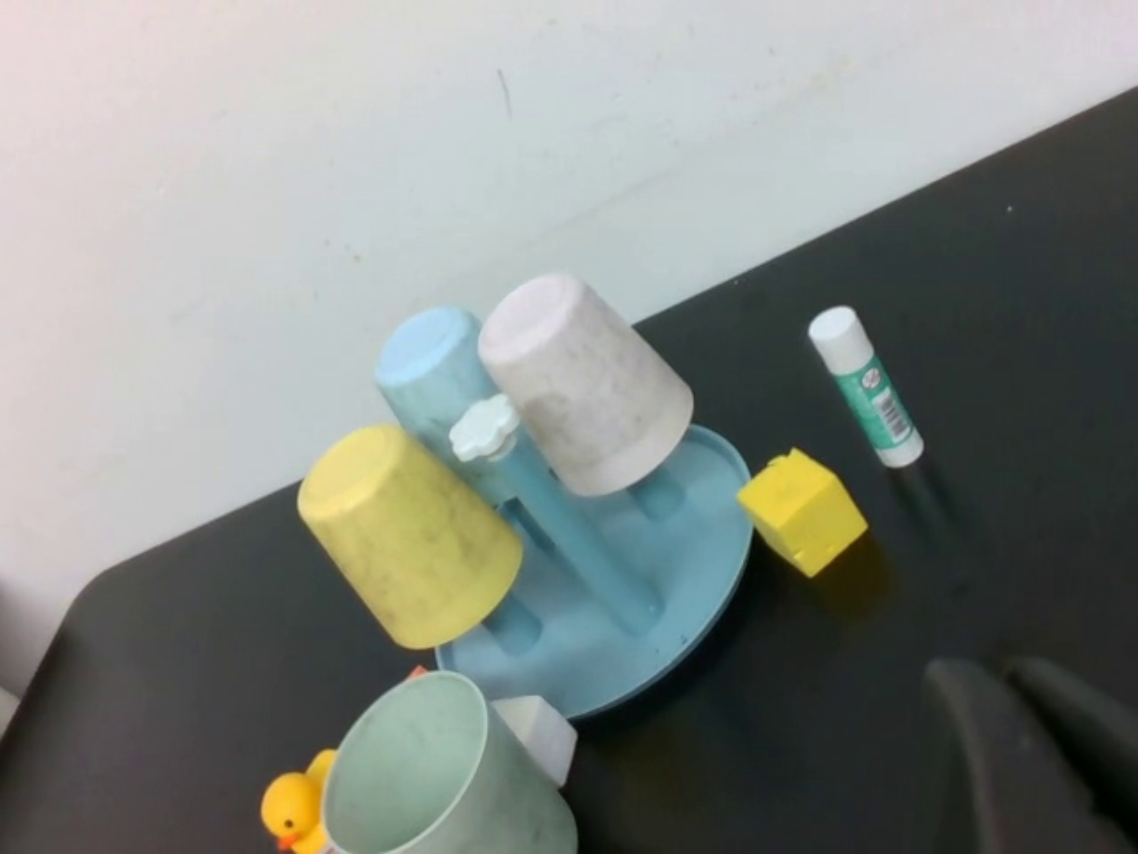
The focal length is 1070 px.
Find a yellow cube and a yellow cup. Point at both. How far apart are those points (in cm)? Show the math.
Yellow cube: at (795, 499), depth ≈ 39.3 cm
Yellow cup: at (429, 555), depth ≈ 37.2 cm
Difference in the image plane ≈ 13.3 cm
Depth difference = 39.3 - 37.2 = 2.1 cm
Distance = sqrt(difference in the image plane^2 + depth difference^2) = sqrt(13.3^2 + 2.1^2) = 13.5 cm
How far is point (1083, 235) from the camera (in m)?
0.447
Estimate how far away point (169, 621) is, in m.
0.654
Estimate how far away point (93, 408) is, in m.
0.679
